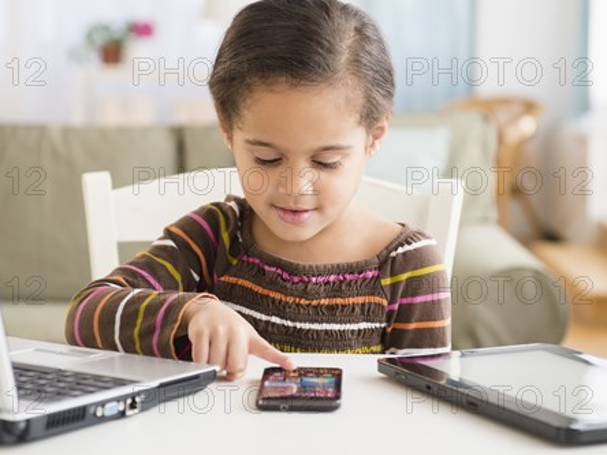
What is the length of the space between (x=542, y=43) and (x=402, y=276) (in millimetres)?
4922

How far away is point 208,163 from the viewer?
2.75 m

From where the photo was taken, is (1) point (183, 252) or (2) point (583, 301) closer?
(1) point (183, 252)

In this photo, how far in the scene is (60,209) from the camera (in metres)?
2.68

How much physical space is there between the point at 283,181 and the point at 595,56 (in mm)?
4506

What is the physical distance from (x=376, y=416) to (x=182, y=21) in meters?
5.43

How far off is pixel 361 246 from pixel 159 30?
16.3 ft

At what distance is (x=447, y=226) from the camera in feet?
4.58

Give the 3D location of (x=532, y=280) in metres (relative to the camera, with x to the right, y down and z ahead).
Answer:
(0.46, 0.11, 2.20)

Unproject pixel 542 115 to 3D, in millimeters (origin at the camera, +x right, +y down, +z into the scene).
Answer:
(1262, -594, 5834)

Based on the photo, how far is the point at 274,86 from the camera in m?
1.13

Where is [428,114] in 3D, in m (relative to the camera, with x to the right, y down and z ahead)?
(0.34, -0.31, 2.96)

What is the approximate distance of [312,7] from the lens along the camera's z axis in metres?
1.19

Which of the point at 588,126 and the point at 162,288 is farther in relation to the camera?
the point at 588,126

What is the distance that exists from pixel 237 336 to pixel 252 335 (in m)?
0.01

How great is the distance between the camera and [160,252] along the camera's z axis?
49.6 inches

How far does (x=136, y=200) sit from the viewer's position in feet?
4.89

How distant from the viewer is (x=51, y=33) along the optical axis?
6002 mm

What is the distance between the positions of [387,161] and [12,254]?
944 mm

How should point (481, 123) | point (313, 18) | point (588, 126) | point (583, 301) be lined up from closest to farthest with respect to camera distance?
point (313, 18), point (481, 123), point (583, 301), point (588, 126)

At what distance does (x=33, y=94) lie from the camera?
237 inches

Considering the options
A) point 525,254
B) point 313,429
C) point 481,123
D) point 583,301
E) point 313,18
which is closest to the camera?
point 313,429

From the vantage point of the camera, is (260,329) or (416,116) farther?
(416,116)
